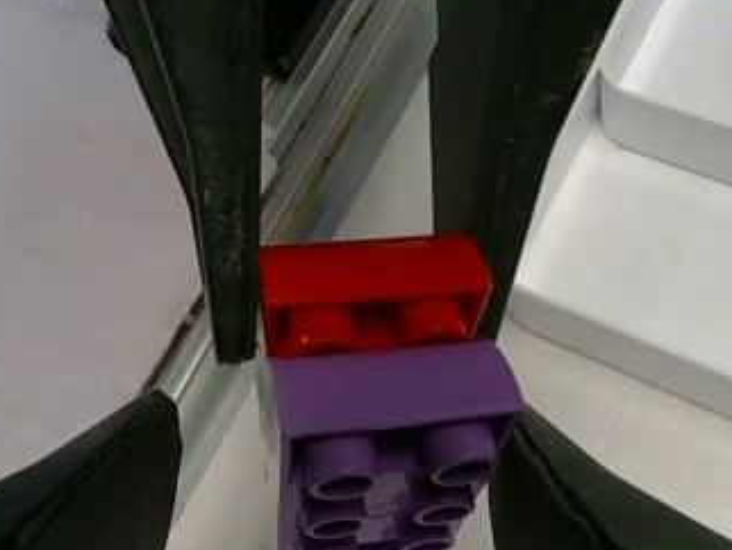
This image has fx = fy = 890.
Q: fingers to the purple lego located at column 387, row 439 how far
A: roughly 32 mm
